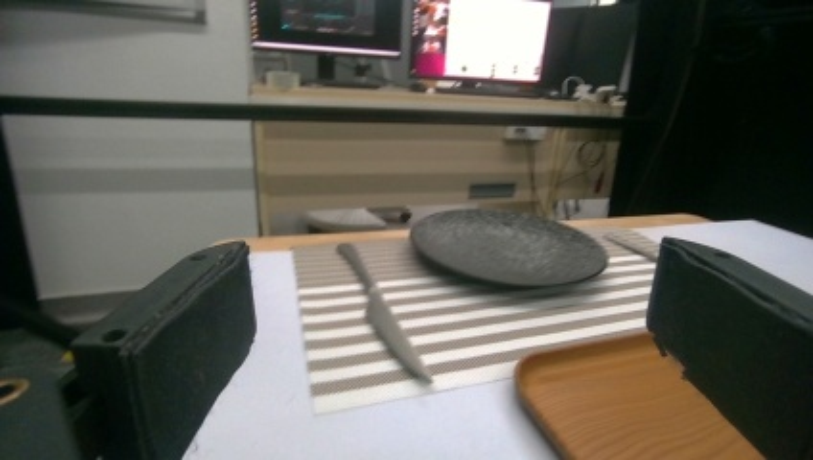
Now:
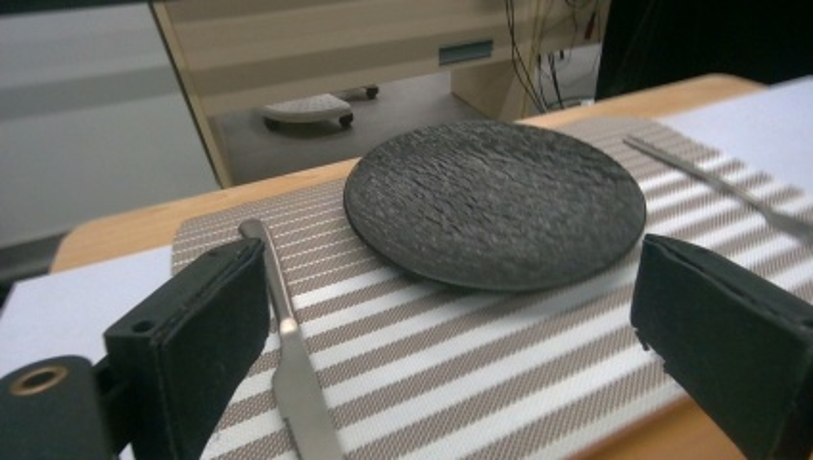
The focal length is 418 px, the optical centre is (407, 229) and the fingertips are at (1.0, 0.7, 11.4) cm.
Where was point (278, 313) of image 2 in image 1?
[368, 284]
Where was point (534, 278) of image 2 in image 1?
[535, 279]
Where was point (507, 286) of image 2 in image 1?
[517, 282]
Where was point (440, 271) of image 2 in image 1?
[474, 270]
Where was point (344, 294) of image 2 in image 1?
[407, 284]
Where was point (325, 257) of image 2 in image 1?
[395, 268]
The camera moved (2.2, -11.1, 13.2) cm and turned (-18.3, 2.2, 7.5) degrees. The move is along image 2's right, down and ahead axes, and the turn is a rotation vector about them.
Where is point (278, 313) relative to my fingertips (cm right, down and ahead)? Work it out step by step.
Same point in image 1: (368, 284)
Lens distortion: small
Corrected for the turn = (368, 284) rotated by (18.3, -2.2, -7.5) degrees = (350, 155)
Disparity in y = 155 − 313 = -158 px
Pixels from centre = 155 − 229 = -74 px
Depth = (focal length × move down − pixels from centre × move ahead) ÷ disparity = (418 × (-11.1) − (-74) × 13.2) ÷ (-158) = (-4639.8 − (-976.8)) ÷ (-158) = -3663 ÷ (-158) = 23.2 cm
Right of the camera = (x − centre x) × depth ÷ focal length = (278 − 407) × 23.2 ÷ 418 = -7.2 cm
Down from the camera = (y − centre y) × depth ÷ focal length = (313 − 229) × 23.2 ÷ 418 = 4.7 cm
Offset = (right, down, depth) − fingertips = (-7.2, 4.7, 23.2) − (1.0, 0.7, 11.4) = (-8.2, 4.0, 11.8) cm
Between the fingers? no
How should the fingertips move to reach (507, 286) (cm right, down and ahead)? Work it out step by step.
Same point in image 1: (517, 282)
Lens distortion: small
Corrected for the turn = (517, 282) rotated by (18.3, -2.2, -7.5) degrees = (499, 134)
Disparity in y = 134 − 286 = -152 px
Pixels from centre = 134 − 229 = -95 px
Depth = (focal length × move down − pixels from centre × move ahead) ÷ disparity = (418 × (-11.1) − (-95) × 13.2) ÷ (-152) = (-4639.8 − (-1254)) ÷ (-152) = -3385.8 ÷ (-152) = 22.3 cm
Right of the camera = (x − centre x) × depth ÷ focal length = (507 − 407) × 22.3 ÷ 418 = 5.3 cm
Down from the camera = (y − centre y) × depth ÷ focal length = (286 − 229) × 22.3 ÷ 418 = 3.0 cm
Offset = (right, down, depth) − fingertips = (5.3, 3.0, 22.3) − (1.0, 0.7, 11.4) = (4.3, 2.3, 10.9) cm
Between the fingers? no
